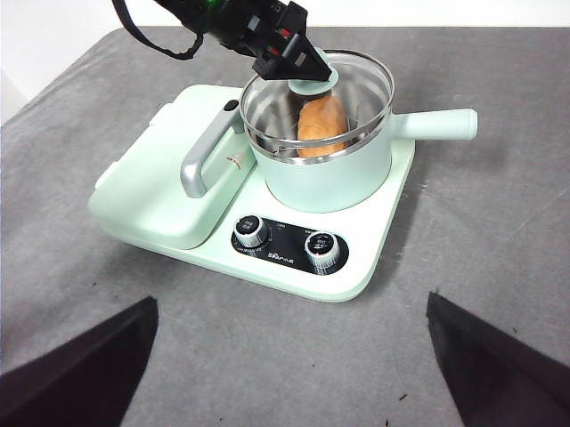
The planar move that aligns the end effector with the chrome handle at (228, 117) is 7.5 cm to the left and 0.5 cm up.
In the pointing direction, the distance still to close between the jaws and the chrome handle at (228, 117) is 37.4 cm.
